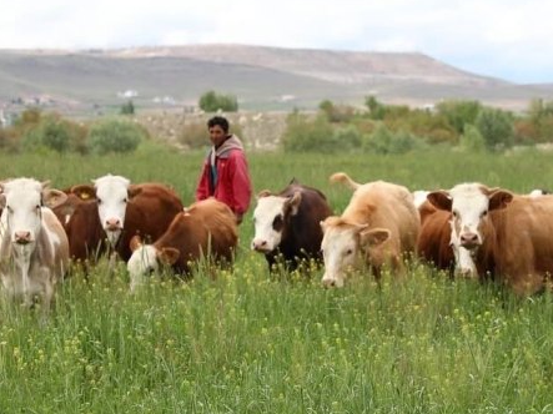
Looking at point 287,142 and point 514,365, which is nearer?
point 514,365

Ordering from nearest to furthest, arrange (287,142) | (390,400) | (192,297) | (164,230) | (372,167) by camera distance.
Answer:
(390,400), (192,297), (164,230), (372,167), (287,142)

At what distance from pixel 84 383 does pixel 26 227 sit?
9.89ft

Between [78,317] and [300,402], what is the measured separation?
265 cm

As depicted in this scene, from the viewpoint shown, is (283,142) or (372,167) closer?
(372,167)

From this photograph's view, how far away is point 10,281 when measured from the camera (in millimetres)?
10542

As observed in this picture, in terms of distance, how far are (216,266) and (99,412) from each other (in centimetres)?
471

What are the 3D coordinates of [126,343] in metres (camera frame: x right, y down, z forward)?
(-1.09, 1.00, 8.63)

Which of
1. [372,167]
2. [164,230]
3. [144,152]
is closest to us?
[164,230]

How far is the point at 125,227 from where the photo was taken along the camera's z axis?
1340 cm

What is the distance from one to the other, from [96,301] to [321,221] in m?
3.74

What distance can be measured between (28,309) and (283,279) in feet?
7.94

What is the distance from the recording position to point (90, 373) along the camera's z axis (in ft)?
26.4

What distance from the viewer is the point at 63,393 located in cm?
755

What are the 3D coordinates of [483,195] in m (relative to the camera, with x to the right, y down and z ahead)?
(1.97, -0.11, 11.20)

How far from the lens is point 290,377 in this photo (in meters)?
7.47

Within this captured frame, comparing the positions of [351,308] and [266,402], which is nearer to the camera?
[266,402]

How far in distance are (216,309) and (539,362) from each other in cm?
254

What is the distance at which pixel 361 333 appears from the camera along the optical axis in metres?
8.86

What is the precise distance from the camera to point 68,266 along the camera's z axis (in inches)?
458

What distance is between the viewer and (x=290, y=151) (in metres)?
55.4

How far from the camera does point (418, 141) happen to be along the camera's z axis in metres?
69.3

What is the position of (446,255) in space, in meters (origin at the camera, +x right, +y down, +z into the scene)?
(1.82, 0.52, 12.62)
